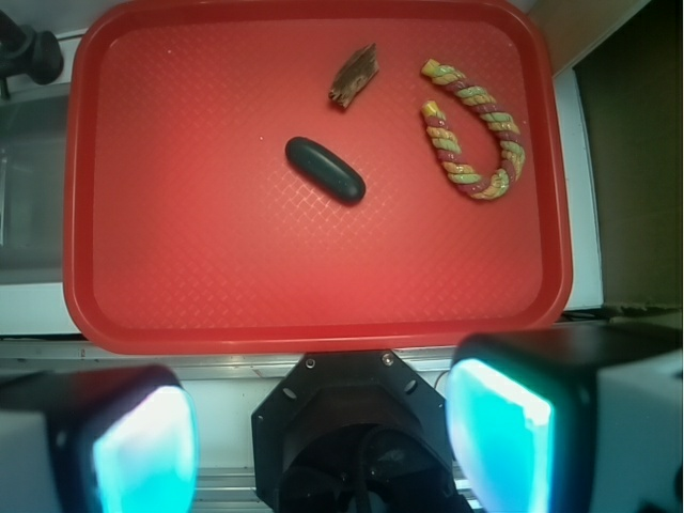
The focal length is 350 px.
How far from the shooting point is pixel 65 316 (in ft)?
0.93

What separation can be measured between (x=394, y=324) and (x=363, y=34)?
0.25 m

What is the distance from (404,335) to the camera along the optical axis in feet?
0.90

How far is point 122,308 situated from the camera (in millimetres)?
282

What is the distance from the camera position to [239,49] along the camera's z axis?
297 mm

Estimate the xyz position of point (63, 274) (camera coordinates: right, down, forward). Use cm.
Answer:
(-20.9, 1.0, 27.0)

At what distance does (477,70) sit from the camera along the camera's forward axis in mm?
301

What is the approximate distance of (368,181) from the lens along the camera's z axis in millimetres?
292

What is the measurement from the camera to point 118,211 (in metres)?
0.29

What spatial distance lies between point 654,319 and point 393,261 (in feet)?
0.69

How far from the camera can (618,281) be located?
0.933 feet

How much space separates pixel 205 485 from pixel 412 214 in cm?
27.8

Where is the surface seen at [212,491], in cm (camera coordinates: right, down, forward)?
(-9.1, 18.6, 27.5)

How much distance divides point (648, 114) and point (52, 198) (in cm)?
49.2

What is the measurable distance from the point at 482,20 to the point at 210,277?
13.05 inches

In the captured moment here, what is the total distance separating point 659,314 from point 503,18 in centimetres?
28.2

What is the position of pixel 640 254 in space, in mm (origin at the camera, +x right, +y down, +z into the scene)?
(253, -5, 262)

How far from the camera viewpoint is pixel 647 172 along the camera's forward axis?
0.822ft
